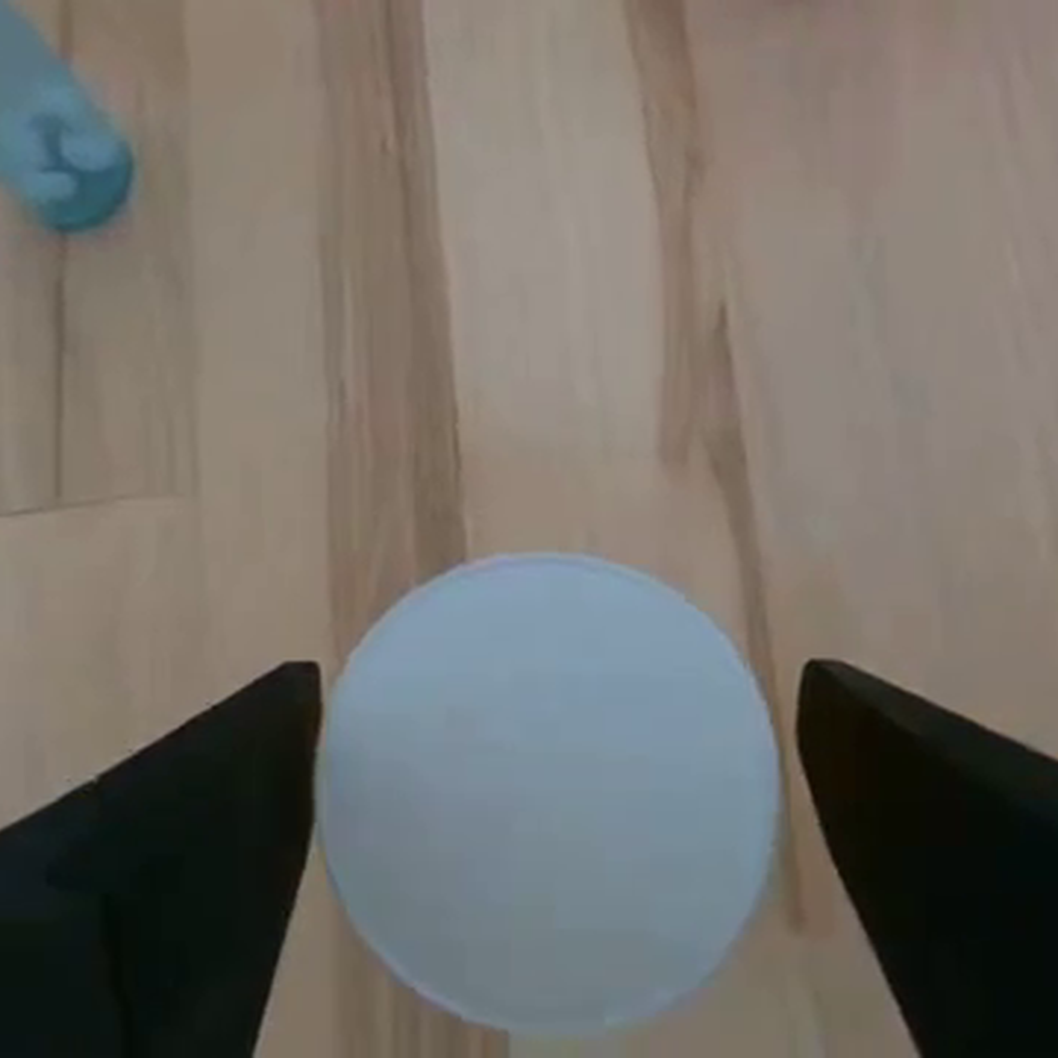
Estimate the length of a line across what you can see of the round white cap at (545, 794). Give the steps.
Actual size ~ 4.2 cm
Edges: (318, 794), (777, 794)
Apparent size = 777 - 318 = 459 px
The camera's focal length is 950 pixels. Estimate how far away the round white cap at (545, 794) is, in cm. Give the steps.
Depth = focal length * actual size / apparent size = 950 * 4.2 / 459 = 8.7 cm
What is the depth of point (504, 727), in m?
0.089
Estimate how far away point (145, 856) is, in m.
0.063
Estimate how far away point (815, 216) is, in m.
0.160
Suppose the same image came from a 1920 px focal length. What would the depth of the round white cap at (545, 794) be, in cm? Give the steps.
Depth = focal length * actual size / apparent size = 1920 * 4.2 / 459 = 17.6 cm
